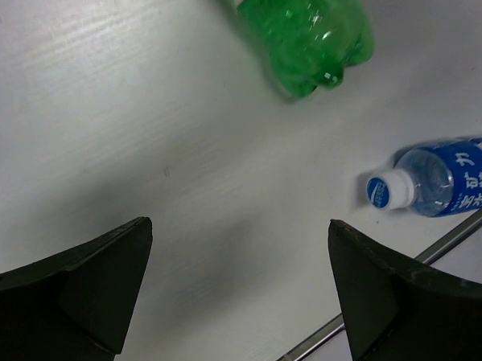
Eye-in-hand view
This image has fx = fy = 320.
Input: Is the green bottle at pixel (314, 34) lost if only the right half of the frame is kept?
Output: No
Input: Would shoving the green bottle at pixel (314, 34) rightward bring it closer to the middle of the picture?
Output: No
